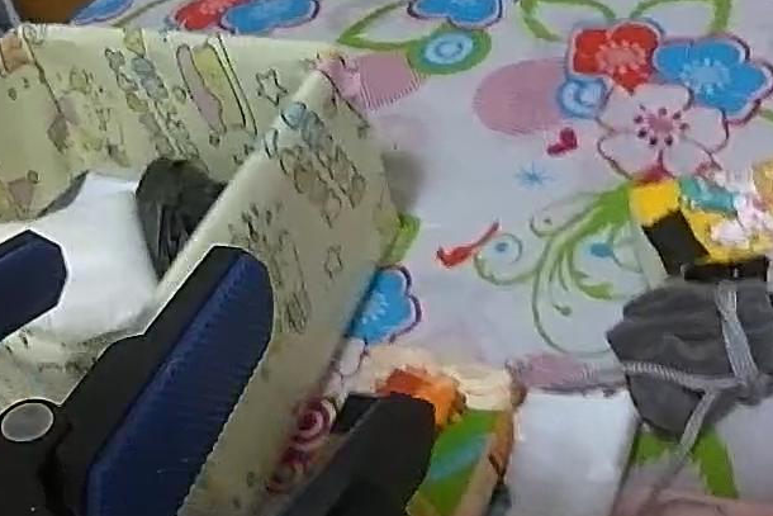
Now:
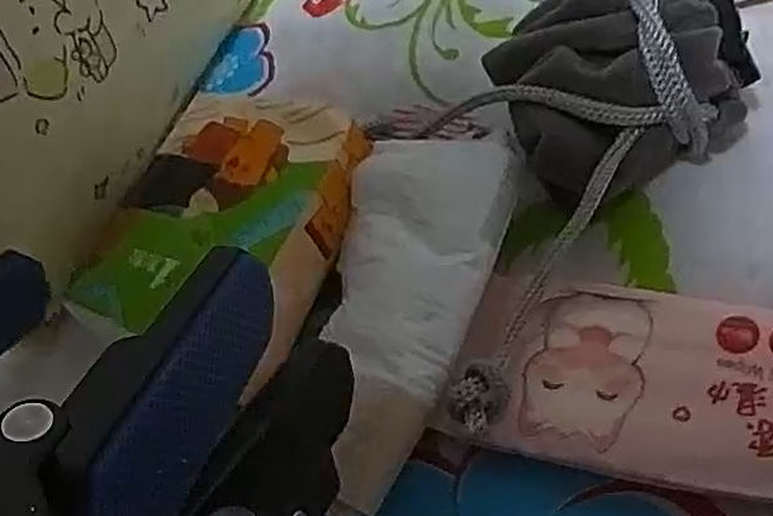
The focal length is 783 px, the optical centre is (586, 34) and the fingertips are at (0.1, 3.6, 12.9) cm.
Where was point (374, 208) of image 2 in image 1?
[533, 441]
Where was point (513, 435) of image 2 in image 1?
out of view
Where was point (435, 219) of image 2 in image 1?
[578, 451]
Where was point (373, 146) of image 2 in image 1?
[527, 395]
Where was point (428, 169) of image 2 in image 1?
[571, 415]
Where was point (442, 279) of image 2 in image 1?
[587, 493]
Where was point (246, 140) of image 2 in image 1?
[429, 386]
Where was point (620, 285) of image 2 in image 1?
[703, 494]
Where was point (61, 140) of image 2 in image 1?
[273, 380]
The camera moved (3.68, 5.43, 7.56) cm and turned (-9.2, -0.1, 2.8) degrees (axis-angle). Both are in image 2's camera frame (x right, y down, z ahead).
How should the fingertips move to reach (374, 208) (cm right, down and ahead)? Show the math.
Same point in image 1: (533, 441)
Lens distortion: noticeable, but triangulation still works here
Without the rotation = (533, 441) rotated by (9.2, 0.1, -2.8) degrees = (554, 294)
Parallax in x = 554 - 374 = 180 px
Pixels from centre = 554 - 586 = -32 px
Depth = (focal length × move right - pixels from centre × move ahead) / parallax = (783 × 3.68 - (-32) × 7.56) / 180 = (2881.44 - (-241.92)) / 180 = 3123.36 / 180 = 17.4 cm
Right of the camera ≈ -4.9 cm
Down from the camera ≈ 4.0 cm
From the fingertips = (right, down, depth) - fingertips = (-4.9, 4.0, 17.4) - (0.1, 3.6, 12.9) = (-5.0, 0.4, 4.5) cm
Would closing now pinch that exact spot? no
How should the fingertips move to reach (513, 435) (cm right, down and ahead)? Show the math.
Same point in image 1: out of view, so can't triangulate
Depth by eye ≈ 13.6 cm
Right of the camera ≈ -1.4 cm
Down from the camera ≈ 7.7 cm
From the fingertips = (right, down, depth) - fingertips = (-1.4, 7.7, 13.6) - (0.1, 3.6, 12.9) = (-1.5, 4.1, 0.7) cm
Would closing now pinch that exact spot? no
